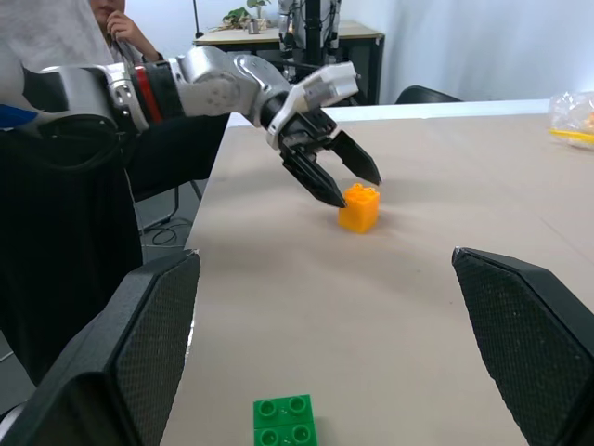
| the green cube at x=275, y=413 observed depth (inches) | 7.2 |
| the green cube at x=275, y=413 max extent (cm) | 2.9 |
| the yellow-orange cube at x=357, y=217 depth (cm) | 36.9 |
